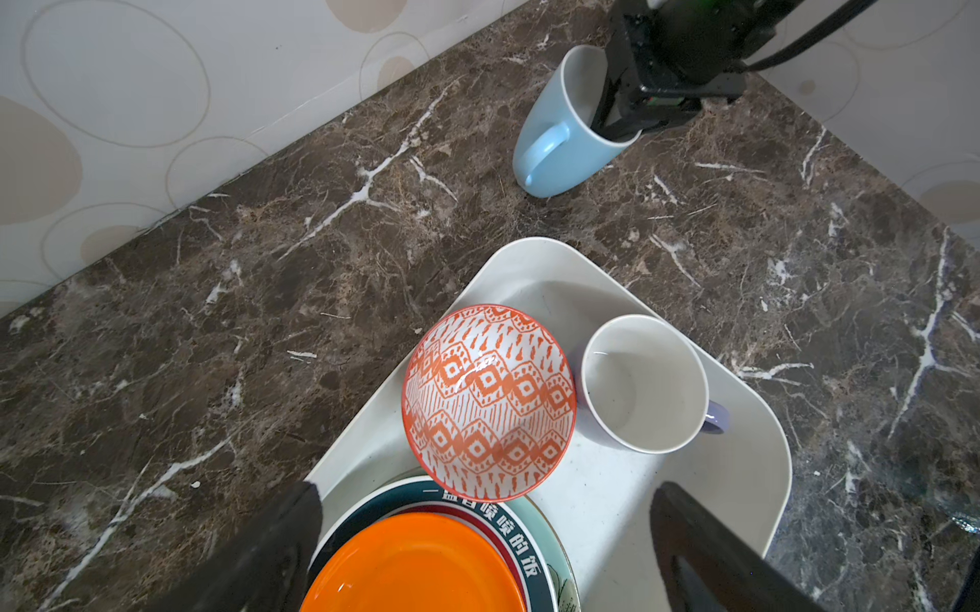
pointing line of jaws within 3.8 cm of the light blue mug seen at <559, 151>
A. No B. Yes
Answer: A
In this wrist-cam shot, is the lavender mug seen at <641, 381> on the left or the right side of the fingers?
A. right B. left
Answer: A
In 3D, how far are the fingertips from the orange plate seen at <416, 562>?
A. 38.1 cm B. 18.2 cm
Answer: B
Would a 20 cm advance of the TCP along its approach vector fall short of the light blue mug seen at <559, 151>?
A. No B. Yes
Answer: B
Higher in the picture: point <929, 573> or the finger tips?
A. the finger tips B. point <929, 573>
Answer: A
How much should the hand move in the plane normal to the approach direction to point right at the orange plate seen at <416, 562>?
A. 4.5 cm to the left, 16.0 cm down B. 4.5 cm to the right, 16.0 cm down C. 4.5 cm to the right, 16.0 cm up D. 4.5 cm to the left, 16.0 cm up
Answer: A
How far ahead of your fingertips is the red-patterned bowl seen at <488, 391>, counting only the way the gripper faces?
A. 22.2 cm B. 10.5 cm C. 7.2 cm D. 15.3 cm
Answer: D
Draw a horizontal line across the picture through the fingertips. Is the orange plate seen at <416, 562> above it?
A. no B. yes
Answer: A
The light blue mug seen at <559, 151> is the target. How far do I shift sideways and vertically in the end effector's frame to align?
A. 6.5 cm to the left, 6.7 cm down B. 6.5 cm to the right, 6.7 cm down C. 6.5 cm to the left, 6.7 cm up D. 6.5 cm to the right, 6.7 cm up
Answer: D
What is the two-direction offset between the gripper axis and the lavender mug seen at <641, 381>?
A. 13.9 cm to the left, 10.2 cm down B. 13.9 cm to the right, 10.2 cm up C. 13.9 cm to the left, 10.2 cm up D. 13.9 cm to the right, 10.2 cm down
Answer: D
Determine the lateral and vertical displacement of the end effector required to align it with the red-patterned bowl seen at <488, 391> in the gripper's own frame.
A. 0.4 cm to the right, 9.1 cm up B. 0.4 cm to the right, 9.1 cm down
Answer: B
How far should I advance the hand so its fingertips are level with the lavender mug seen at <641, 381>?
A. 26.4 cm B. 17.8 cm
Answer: B
